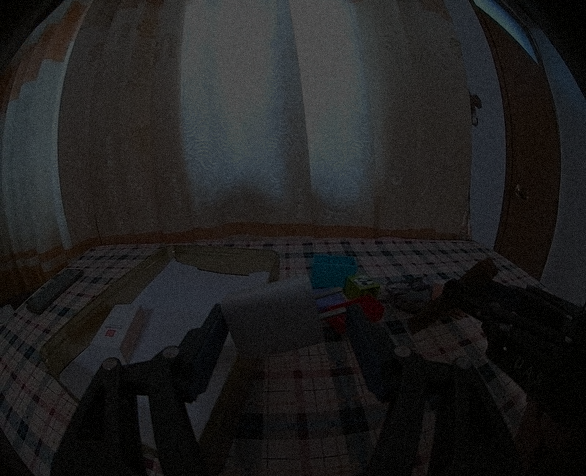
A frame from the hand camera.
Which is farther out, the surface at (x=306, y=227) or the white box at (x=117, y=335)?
Of the surface at (x=306, y=227) and the white box at (x=117, y=335), the one farther from the camera is the surface at (x=306, y=227).

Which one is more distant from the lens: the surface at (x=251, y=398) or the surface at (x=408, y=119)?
Between the surface at (x=251, y=398) and the surface at (x=408, y=119), the one lying at greater depth is the surface at (x=408, y=119).

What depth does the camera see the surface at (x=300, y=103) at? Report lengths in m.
Relative to the camera, the surface at (x=300, y=103) sits at a depth of 0.374m.

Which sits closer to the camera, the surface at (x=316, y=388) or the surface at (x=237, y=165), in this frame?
Comparing the surface at (x=316, y=388) with the surface at (x=237, y=165), the nearer to the camera is the surface at (x=316, y=388).

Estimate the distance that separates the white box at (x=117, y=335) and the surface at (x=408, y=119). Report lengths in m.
In the real scene, the white box at (x=117, y=335) and the surface at (x=408, y=119) are separated by 0.634m, point to point.

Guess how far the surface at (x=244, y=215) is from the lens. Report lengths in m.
Along the camera's viewing axis, the surface at (x=244, y=215) is 0.503m out.

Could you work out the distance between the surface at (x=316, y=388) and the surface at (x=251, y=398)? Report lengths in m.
The direct distance between the surface at (x=316, y=388) and the surface at (x=251, y=398) works out to 0.058m.

